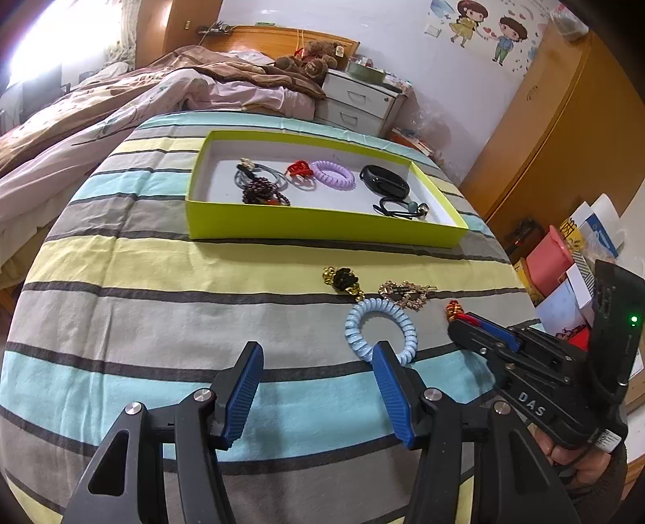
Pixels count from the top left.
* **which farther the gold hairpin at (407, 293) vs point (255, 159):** point (255, 159)
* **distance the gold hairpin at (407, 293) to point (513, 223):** 98.0 centimeters
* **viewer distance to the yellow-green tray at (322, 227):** 19.0 centimeters
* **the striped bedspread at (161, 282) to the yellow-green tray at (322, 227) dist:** 12.6 centimeters
